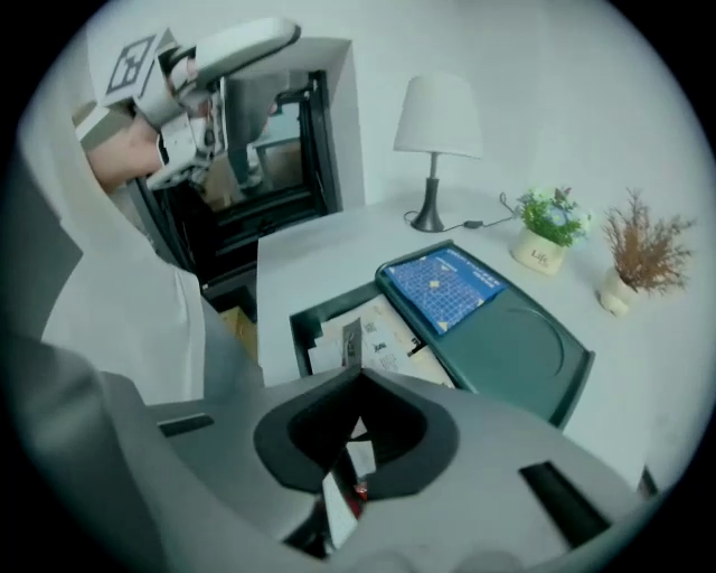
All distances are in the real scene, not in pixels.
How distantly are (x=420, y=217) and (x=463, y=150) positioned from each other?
21.2 centimetres

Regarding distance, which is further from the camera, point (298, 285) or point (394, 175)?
point (394, 175)

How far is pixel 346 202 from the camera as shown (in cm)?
81.4

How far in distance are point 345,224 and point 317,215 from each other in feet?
2.55

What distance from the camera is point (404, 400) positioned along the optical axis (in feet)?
0.21

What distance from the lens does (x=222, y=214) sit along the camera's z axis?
1.16 meters

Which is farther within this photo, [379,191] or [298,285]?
[379,191]

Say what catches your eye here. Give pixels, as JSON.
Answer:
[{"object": "thin packet", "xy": [348, 341]}]

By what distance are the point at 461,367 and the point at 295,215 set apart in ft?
4.54

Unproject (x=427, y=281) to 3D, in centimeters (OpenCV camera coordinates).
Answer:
(7.7, -0.3, 18.3)

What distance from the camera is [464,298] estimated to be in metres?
0.15

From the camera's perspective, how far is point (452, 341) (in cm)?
13.5

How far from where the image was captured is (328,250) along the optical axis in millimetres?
407

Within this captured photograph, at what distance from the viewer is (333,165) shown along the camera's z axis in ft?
2.37

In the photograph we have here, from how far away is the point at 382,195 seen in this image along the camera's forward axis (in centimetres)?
64.2

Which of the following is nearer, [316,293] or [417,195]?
[316,293]

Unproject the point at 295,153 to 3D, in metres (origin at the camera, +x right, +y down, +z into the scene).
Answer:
(-0.553, -1.125, 1.190)

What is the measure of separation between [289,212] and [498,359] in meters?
1.54
